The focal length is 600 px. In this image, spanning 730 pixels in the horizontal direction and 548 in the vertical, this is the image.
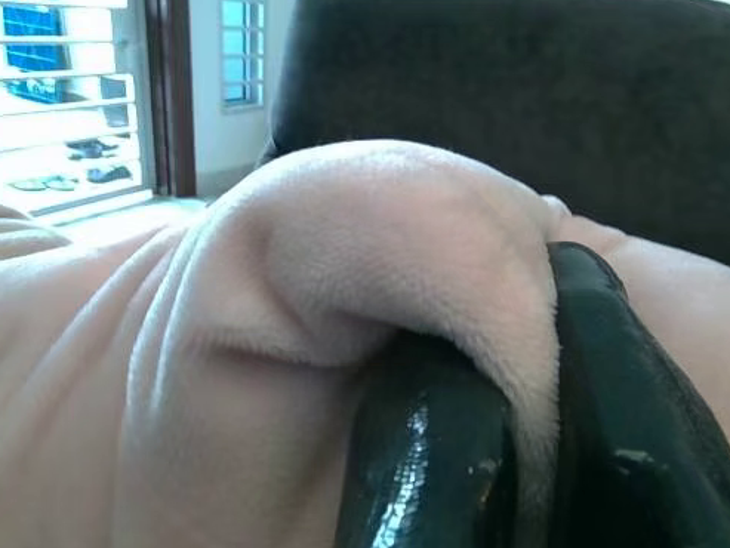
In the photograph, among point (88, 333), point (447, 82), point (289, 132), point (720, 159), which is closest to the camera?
point (88, 333)

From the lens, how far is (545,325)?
62mm

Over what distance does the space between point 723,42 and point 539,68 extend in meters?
0.14

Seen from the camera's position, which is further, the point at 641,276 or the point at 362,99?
the point at 362,99

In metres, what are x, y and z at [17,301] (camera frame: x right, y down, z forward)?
(-0.069, 0.005, 0.122)

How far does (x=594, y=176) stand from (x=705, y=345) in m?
0.42

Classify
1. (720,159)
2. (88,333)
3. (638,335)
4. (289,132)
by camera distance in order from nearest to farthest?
(638,335), (88,333), (720,159), (289,132)

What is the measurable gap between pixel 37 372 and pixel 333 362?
6.7 cm

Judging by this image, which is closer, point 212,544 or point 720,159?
point 212,544

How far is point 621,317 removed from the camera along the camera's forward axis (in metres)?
0.06

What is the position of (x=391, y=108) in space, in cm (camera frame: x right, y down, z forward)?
(2.5, -15.3, 54.9)

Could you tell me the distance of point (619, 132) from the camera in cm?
45.2

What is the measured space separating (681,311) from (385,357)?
0.161 feet

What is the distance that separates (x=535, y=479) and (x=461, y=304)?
0.02 metres

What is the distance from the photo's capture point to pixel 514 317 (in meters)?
0.06

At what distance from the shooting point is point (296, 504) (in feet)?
0.24

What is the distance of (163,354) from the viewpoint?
79 mm

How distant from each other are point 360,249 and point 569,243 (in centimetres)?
4.1

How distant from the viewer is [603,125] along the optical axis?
0.46 meters

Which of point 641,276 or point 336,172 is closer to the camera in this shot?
point 336,172

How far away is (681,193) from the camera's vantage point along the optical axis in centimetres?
43.8

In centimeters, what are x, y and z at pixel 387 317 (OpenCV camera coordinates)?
(0.2, 0.5, 6.4)

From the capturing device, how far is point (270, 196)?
0.241 feet
